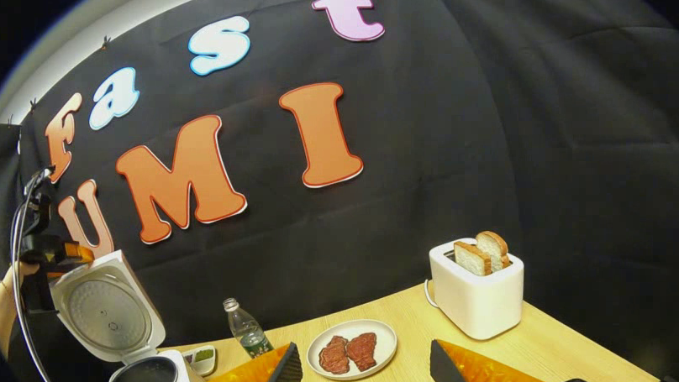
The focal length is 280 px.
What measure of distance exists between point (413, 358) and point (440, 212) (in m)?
0.48

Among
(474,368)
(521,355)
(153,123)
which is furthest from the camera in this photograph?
(153,123)

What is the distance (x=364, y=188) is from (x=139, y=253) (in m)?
0.73

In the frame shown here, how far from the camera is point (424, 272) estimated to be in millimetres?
768

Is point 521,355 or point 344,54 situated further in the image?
point 344,54

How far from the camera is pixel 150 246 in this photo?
0.65 meters

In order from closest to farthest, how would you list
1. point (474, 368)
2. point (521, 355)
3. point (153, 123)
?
1. point (474, 368)
2. point (521, 355)
3. point (153, 123)

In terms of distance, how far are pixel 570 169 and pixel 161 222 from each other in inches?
45.99

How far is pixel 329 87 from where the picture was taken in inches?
27.41

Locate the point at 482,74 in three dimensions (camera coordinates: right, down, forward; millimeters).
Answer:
(463, -469, 738)

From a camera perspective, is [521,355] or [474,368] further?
[521,355]

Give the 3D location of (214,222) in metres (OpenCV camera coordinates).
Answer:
(-0.344, 0.086, 0.680)

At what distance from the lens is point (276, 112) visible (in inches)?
26.98

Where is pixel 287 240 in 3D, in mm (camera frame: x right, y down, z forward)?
(-142, 150, 714)

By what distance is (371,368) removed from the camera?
0.40m

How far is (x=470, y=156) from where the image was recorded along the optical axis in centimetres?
74.9

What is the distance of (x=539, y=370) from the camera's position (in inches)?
9.79

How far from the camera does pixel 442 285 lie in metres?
0.51

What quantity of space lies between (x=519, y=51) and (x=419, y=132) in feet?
1.53

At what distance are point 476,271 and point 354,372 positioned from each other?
1.079 ft

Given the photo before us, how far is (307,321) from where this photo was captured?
2.233 ft

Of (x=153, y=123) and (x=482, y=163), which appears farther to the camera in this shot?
(x=482, y=163)

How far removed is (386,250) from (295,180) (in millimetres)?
341
